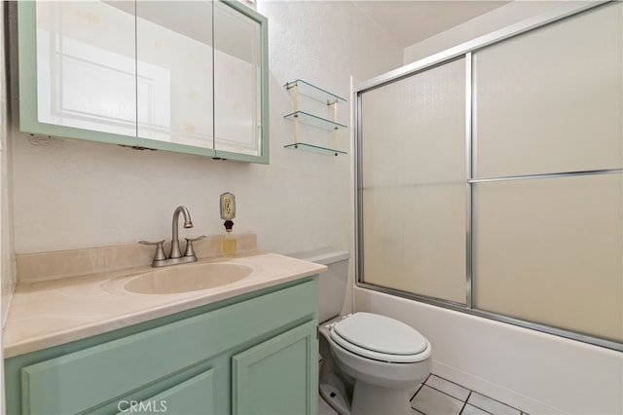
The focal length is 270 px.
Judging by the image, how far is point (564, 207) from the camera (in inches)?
47.9

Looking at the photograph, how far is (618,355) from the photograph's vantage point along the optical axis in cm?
108

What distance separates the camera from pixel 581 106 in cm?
117

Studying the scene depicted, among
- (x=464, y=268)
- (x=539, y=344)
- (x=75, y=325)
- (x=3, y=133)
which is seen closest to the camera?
(x=75, y=325)

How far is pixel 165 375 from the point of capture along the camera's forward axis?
23.6 inches

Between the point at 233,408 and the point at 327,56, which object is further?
the point at 327,56

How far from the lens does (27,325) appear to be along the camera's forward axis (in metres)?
0.51

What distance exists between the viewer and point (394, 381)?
103 centimetres

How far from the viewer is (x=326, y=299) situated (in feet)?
4.75

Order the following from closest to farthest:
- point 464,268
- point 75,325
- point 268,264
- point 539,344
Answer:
point 75,325
point 268,264
point 539,344
point 464,268

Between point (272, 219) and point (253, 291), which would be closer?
point (253, 291)

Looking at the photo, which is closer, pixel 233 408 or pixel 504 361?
pixel 233 408

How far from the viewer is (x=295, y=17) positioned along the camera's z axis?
1.53 metres

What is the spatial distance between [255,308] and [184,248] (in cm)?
47

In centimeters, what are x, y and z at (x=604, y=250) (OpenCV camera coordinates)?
(122, 18, 113)

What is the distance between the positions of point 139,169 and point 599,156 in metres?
1.84

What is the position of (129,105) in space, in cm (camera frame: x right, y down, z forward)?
(-62, -35, 93)

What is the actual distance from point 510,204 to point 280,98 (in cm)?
129

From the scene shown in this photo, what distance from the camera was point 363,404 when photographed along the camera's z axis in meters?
1.20

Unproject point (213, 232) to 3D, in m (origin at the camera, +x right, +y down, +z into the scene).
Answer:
(-0.43, 0.11, 1.19)

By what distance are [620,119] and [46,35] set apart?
6.70 feet

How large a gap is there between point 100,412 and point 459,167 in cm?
171

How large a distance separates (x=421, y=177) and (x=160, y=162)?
1.41 meters
